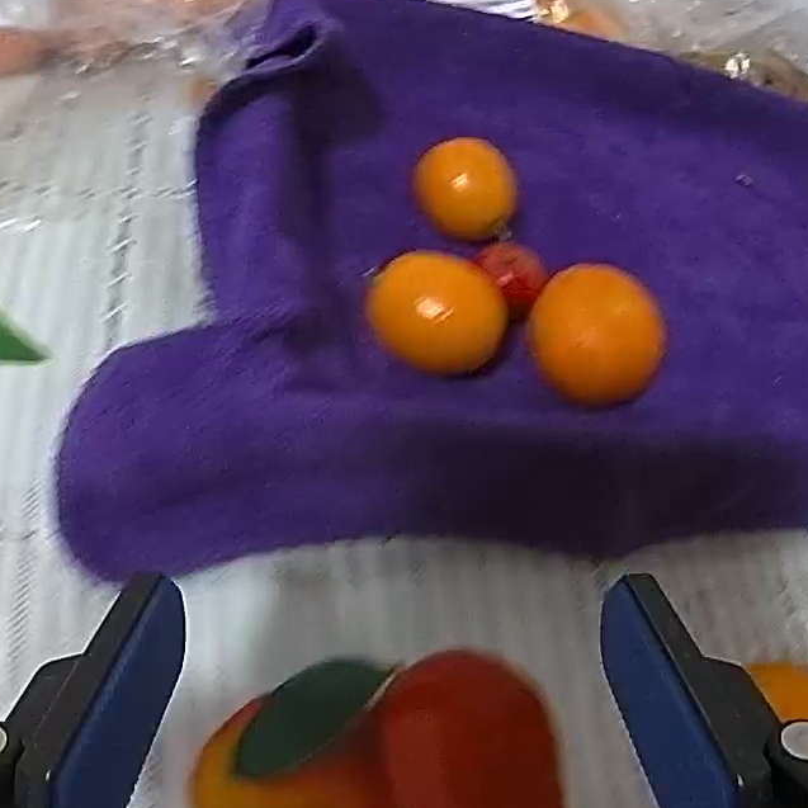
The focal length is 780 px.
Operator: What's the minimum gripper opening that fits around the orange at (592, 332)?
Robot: 3.9 cm.
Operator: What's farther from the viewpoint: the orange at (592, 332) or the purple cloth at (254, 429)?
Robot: The orange.
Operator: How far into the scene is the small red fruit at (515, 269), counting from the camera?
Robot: 22.2 cm.
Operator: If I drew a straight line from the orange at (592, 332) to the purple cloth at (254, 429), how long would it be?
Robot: 9.7 cm.
